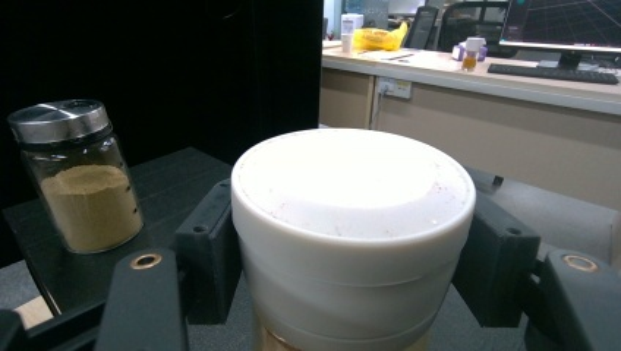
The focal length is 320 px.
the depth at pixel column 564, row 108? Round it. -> 4 ft.
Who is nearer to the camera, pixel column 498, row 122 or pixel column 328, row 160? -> Pixel column 328, row 160.
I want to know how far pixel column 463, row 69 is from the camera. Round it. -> 5 ft.
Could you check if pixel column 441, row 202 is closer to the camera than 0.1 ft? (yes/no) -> No.
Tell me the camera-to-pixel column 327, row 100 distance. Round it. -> 7 ft.
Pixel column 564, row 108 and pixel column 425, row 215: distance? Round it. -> 5 ft.
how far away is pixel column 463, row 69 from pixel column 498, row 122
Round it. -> 1 ft.
